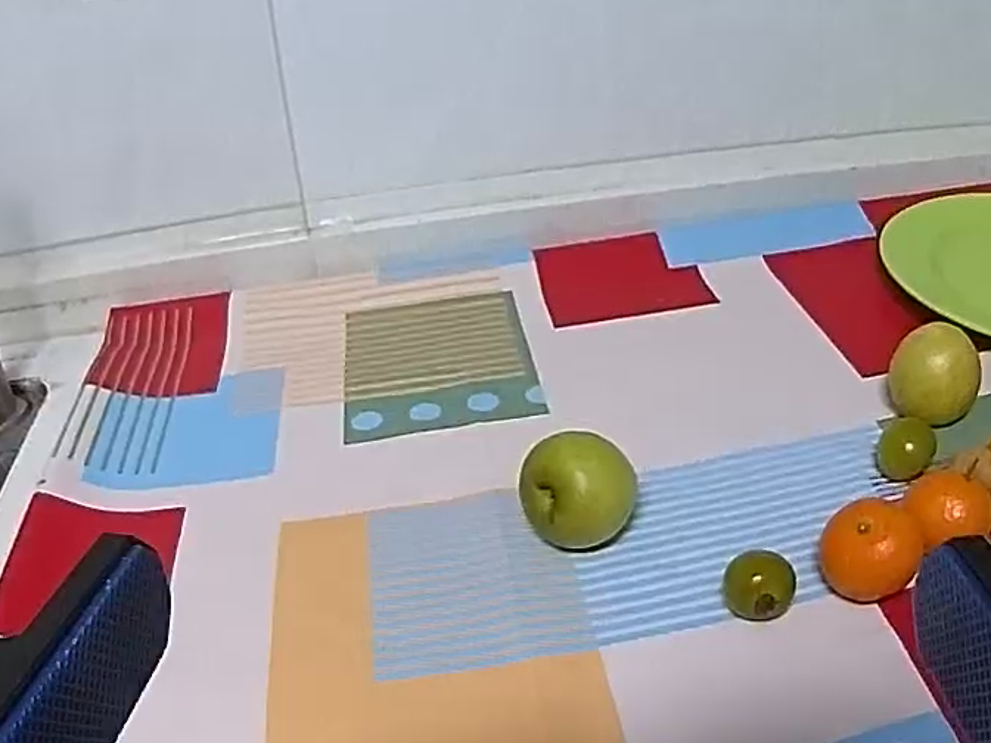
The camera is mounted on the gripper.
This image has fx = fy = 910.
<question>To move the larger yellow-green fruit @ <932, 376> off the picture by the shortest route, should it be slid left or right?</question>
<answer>Right</answer>
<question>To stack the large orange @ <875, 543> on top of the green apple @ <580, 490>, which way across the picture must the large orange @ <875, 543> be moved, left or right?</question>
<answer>Left</answer>
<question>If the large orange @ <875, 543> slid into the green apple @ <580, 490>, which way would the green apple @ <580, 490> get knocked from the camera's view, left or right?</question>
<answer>Left</answer>
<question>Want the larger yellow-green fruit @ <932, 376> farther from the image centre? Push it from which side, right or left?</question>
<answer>Left</answer>
